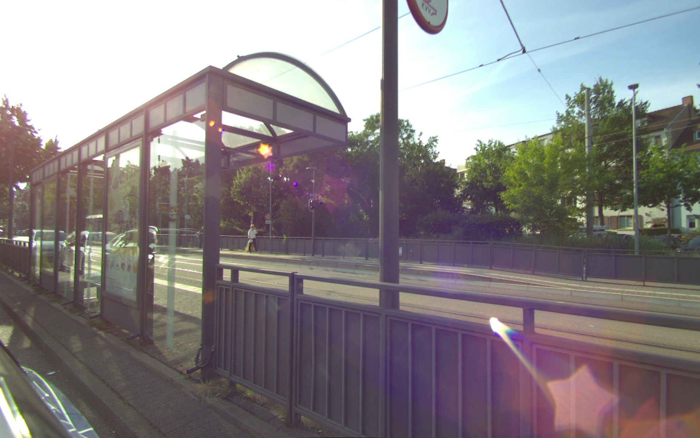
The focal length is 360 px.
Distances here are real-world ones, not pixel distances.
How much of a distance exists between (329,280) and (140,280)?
17.4 ft

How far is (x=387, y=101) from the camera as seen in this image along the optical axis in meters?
1.93

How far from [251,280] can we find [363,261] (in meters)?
6.11

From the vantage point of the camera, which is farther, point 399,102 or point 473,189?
point 473,189

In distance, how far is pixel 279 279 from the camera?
12.1 metres

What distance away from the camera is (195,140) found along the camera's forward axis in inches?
173

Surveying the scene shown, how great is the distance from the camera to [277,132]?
5.30m

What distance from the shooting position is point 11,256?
33.8 feet

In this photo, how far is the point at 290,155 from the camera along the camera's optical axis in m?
5.06

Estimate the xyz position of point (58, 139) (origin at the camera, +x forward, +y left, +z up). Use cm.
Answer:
(1475, 1161, 307)

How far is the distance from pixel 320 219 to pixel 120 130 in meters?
29.0

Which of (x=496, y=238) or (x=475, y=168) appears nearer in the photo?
(x=496, y=238)

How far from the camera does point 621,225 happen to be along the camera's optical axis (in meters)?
43.5

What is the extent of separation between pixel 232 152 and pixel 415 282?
7373 mm

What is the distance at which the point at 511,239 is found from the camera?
22.6 m

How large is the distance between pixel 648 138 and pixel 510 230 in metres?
25.1

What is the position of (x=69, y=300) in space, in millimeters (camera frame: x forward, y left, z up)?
(6507, 4916, -1434)

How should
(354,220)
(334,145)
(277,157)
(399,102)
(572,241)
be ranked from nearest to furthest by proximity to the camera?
(399,102) → (334,145) → (277,157) → (572,241) → (354,220)

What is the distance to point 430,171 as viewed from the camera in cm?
3295

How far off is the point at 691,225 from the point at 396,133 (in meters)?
50.7

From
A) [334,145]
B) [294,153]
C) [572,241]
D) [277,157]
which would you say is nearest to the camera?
[334,145]

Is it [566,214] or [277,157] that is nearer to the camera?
[277,157]

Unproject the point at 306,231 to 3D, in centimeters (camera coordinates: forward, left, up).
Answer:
(3262, 341, -116)
